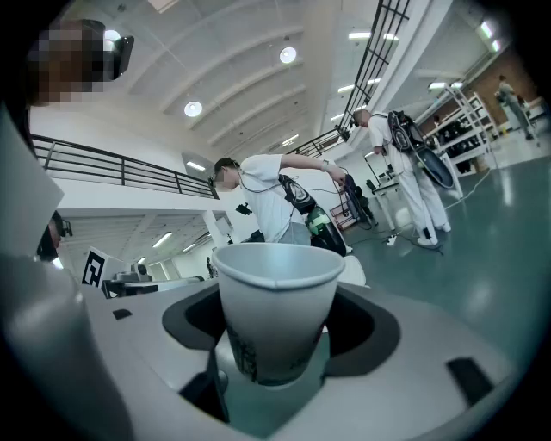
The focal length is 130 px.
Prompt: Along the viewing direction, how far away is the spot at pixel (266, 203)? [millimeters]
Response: 814mm

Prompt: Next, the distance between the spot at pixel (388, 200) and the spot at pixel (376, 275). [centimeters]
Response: 331.8cm

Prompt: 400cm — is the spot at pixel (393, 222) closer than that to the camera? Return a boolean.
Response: True

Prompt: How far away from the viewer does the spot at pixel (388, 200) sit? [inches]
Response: 125.6in

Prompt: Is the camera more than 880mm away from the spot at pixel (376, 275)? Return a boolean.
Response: True

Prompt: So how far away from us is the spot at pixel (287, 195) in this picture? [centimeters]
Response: 83.1cm

